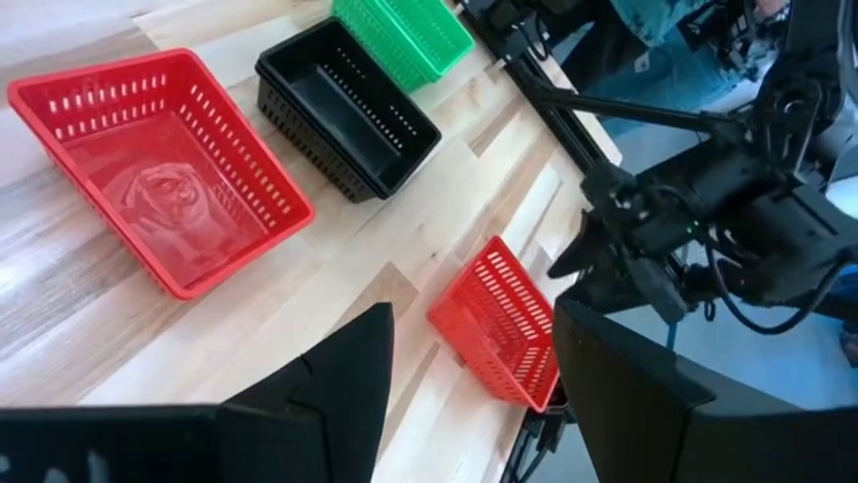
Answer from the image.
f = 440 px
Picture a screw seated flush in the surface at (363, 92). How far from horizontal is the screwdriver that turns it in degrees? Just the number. 10
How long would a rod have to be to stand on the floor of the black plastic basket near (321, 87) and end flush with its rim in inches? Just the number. 2.2
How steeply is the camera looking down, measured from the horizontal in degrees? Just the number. 46
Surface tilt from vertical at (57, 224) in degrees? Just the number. 90
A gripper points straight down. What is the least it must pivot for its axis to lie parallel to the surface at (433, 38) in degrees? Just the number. 11
